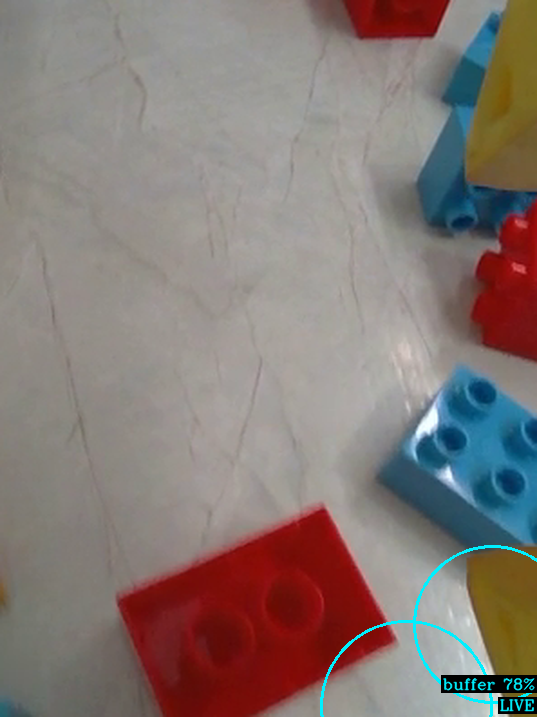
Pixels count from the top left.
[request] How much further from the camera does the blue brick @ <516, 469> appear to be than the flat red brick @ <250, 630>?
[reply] 2.7 cm
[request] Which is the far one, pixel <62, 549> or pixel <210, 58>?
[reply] pixel <210, 58>
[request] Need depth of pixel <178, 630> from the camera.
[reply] 13.7 cm
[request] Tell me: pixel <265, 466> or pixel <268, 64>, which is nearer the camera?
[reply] pixel <265, 466>
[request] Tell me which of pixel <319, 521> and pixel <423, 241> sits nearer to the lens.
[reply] pixel <319, 521>
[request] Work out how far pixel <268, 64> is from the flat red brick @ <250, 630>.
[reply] 19.6 cm
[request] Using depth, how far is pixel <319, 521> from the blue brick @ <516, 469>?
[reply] 4.9 cm
